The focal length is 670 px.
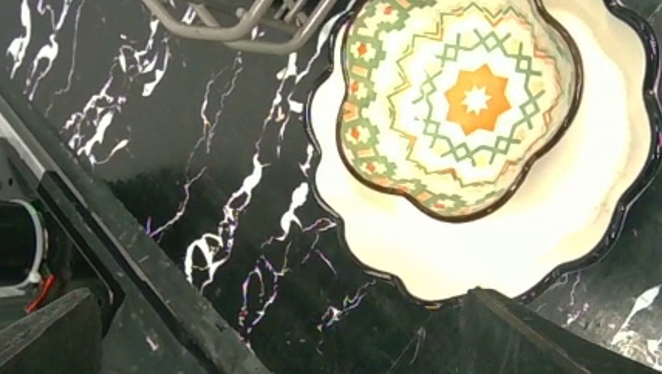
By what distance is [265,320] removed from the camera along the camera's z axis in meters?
0.365

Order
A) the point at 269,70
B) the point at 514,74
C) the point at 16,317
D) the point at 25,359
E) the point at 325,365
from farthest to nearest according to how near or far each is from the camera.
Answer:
the point at 16,317
the point at 269,70
the point at 325,365
the point at 514,74
the point at 25,359

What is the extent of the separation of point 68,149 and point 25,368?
40.1cm

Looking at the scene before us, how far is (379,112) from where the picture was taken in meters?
0.290

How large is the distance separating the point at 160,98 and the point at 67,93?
0.100m

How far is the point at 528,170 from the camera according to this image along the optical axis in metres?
0.237

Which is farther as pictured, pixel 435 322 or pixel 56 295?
pixel 56 295

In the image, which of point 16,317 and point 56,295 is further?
point 16,317

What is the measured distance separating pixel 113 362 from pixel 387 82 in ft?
0.922

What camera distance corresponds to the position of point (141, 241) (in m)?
0.426

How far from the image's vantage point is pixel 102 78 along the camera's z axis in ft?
1.474

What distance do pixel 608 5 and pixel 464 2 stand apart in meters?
0.060

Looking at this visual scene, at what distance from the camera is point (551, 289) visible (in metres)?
0.280

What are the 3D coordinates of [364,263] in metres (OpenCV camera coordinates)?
(0.013, 0.032, 0.279)

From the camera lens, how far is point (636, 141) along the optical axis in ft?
0.725

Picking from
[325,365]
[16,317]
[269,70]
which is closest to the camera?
[325,365]

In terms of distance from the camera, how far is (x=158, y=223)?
0.416m

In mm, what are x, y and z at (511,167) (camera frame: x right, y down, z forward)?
(68, -7, 259)

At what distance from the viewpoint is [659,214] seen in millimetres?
258

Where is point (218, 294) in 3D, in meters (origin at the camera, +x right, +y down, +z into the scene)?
(-0.065, 0.063, 0.385)

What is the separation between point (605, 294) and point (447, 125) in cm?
9.2

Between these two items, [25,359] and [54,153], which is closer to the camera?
[25,359]

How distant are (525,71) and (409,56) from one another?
0.050m
